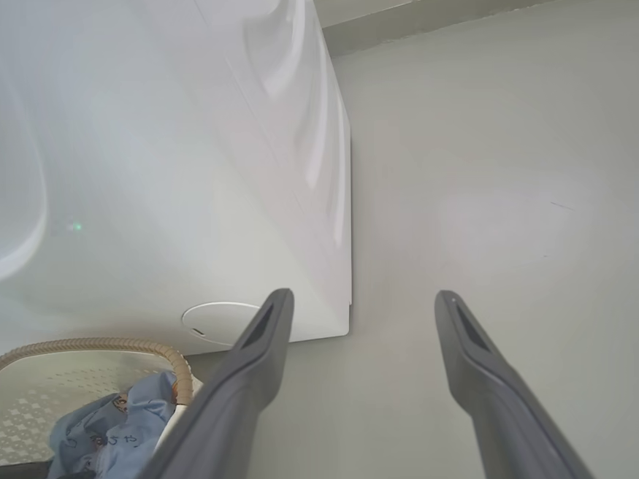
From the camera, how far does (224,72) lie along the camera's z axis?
8.57 inches

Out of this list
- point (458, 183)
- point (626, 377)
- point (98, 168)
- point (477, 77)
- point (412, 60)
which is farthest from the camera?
point (412, 60)

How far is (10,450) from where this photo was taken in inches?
15.82

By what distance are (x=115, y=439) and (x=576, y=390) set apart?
0.420 metres

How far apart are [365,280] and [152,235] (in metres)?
0.263

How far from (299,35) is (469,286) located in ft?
1.109

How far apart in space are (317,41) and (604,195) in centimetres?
42.5

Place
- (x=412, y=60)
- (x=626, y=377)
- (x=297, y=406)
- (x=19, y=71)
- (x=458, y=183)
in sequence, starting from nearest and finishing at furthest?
(x=19, y=71) → (x=626, y=377) → (x=297, y=406) → (x=458, y=183) → (x=412, y=60)

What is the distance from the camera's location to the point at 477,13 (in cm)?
70.3

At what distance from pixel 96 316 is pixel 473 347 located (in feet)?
1.317

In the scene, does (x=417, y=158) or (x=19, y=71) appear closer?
(x=19, y=71)

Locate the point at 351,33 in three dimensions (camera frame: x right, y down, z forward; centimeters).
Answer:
(6.9, -44.3, 75.9)

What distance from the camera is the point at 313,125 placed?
15.73 inches

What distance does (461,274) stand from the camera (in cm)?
40.4

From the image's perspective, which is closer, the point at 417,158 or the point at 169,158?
the point at 169,158

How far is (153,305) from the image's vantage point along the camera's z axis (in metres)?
0.353

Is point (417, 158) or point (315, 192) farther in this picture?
point (417, 158)

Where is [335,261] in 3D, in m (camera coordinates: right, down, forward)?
(0.018, 0.025, 0.393)

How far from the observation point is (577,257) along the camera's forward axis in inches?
14.34

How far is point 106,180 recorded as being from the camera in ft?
0.725

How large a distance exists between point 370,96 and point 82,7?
60.0 centimetres

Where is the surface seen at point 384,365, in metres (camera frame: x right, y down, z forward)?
(0.070, 0.136, 0.377)

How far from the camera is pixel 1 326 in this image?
1.328ft
